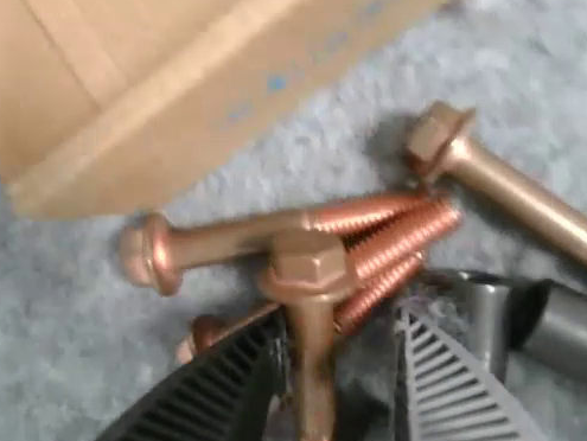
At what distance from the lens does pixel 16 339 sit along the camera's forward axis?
0.152m

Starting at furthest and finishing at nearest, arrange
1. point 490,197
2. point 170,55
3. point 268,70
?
point 170,55
point 490,197
point 268,70

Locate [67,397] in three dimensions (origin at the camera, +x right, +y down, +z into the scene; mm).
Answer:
(-63, 49, 149)

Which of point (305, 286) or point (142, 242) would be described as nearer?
point (305, 286)

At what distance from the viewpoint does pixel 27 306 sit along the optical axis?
0.494ft

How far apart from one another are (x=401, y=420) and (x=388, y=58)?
80mm

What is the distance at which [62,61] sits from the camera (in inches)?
5.00

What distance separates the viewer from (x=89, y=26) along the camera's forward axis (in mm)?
139

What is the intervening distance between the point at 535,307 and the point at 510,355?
0.055 feet

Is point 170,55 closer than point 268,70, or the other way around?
point 268,70

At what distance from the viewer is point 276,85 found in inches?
4.14

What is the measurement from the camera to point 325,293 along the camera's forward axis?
0.103m

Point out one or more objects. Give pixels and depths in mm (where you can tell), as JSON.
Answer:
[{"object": "copper bolt", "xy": [307, 274], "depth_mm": 103}, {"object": "cardboard box", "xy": [104, 63]}]

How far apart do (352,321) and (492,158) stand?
4.8 centimetres

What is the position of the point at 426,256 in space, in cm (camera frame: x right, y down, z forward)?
(3.1, 0.9, 12.5)

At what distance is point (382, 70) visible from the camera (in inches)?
5.00

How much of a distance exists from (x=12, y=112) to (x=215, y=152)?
4.1 centimetres

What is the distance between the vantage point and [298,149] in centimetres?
13.2
